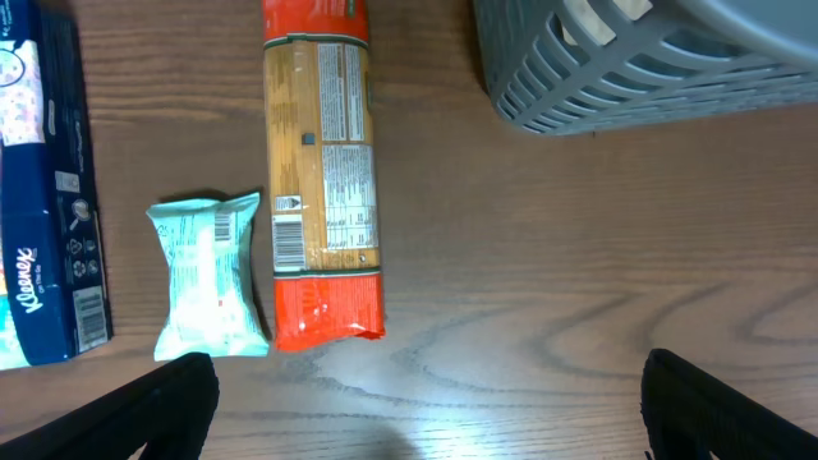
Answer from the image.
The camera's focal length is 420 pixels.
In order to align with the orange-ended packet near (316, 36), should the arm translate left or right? Left
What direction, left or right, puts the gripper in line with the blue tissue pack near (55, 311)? Left
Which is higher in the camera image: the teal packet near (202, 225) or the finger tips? The teal packet near (202, 225)
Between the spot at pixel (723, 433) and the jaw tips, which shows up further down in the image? The spot at pixel (723, 433)
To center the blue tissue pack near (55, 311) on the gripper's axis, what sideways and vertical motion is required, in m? 0.248 m left, 0.105 m down
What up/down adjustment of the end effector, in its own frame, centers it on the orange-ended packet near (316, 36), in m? 0.066 m up
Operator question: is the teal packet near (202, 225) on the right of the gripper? Nope
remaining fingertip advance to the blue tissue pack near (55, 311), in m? About 0.161 m
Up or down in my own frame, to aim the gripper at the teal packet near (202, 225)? Down
